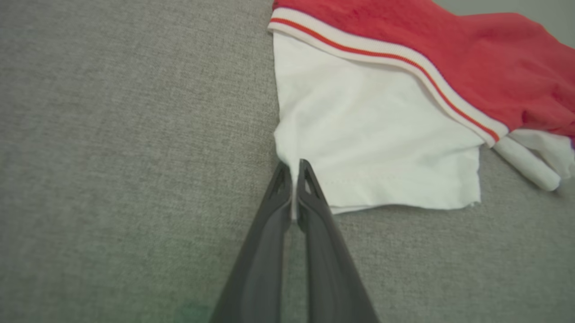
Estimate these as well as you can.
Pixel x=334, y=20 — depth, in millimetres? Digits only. 136
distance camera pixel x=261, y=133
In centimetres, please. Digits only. 10.5
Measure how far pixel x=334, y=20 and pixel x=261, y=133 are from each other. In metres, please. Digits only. 0.091
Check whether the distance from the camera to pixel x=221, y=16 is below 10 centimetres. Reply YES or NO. NO.
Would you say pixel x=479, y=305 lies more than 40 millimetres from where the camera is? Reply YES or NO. YES.
